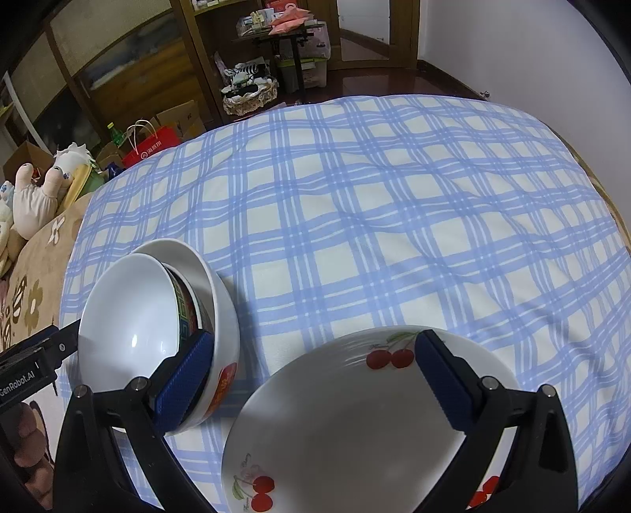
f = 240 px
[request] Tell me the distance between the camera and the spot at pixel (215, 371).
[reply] The camera is 107 mm from the spot at pixel (215, 371).
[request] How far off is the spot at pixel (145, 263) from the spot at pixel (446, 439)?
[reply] About 230 mm apart.
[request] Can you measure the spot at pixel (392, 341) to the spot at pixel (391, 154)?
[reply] They're about 201 mm apart.
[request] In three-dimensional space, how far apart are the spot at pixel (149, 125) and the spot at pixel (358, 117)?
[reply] 893 mm or so.
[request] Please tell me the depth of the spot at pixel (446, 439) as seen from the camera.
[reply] 111 mm or so.
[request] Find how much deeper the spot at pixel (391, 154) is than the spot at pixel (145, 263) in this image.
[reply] 107 mm behind.
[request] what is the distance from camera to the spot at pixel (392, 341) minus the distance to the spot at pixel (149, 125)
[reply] Roughly -560 mm.
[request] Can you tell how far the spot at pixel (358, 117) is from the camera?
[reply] Its depth is about 274 mm.
